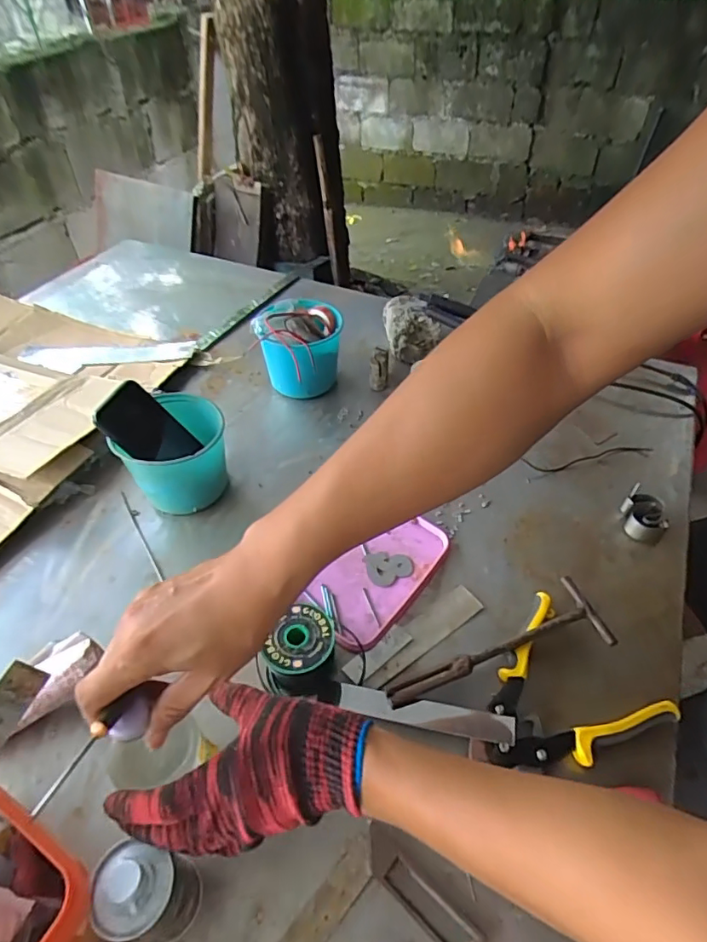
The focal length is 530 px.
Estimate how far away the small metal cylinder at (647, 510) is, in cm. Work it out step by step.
Edge pixels: (623, 500), (663, 535)
Actual span ~ 6.4 cm
Span in pixels = sqrt((663 - 623)**2 + (535 - 500)**2) = 53 px
Distance from the camera = focal length * actual span / span in pixels = 530 * 6.4 / 53 = 64.0 cm
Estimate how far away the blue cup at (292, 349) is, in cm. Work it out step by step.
Edge pixels: (298, 299), (298, 400)
Actual span ~ 15.5 cm
Span in pixels = 400 - 299 = 101 px
Distance from the camera = focal length * actual span / span in pixels = 530 * 15.5 / 101 = 81.3 cm
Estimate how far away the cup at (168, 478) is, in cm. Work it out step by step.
Edge pixels: (155, 398), (225, 492)
Actual span ~ 14.7 cm
Span in pixels = sqrt((225 - 155)**2 + (492 - 398)**2) = 117 px
Distance from the camera = focal length * actual span / span in pixels = 530 * 14.7 / 117 = 66.6 cm
